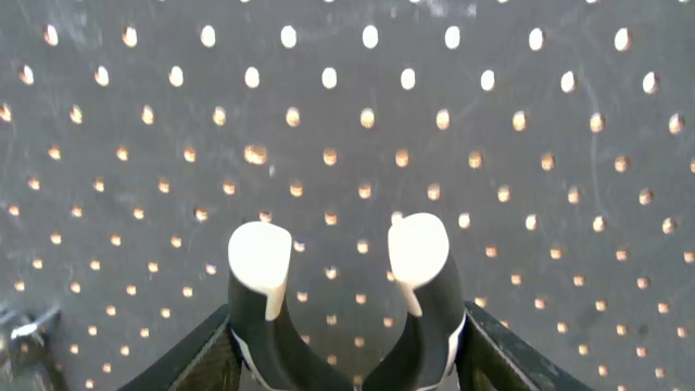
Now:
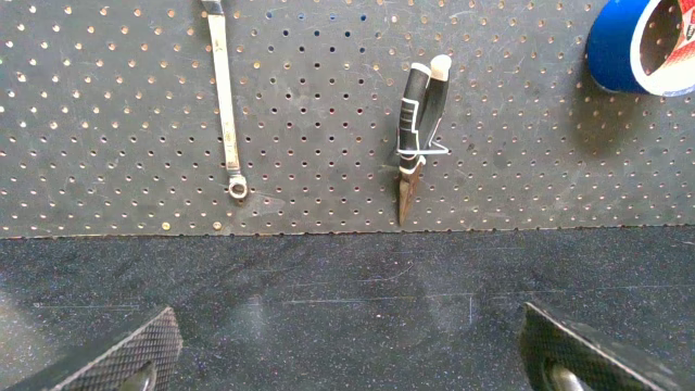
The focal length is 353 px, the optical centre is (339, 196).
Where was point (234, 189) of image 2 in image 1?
out of view
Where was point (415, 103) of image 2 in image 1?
out of view
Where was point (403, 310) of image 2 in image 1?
out of view
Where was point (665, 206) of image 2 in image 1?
out of view
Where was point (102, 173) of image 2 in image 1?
out of view
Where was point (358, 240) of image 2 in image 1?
out of view
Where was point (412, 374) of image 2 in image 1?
out of view
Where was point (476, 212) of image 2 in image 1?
out of view
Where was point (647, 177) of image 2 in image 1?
out of view
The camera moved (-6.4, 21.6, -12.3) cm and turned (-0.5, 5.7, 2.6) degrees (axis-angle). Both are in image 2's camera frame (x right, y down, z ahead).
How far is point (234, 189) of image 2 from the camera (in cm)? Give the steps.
Same point in image 1: out of view, so can't triangulate
Estimated depth: about 35.3 cm
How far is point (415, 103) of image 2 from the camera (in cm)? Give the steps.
Same point in image 1: out of view, so can't triangulate
Estimated depth: about 30.7 cm
